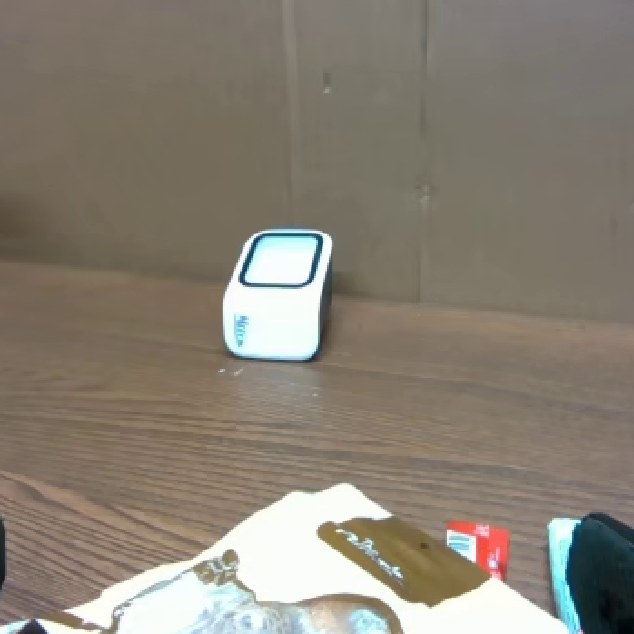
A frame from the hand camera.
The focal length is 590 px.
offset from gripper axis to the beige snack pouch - right by 1.6 centimeters, down by 15.8 centimeters
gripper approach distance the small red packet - 17.6 centimeters
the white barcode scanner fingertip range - 43.4 centimeters
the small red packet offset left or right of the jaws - right by 10.4 centimeters
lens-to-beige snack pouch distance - 28.3 centimeters
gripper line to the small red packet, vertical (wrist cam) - down by 17.5 centimeters
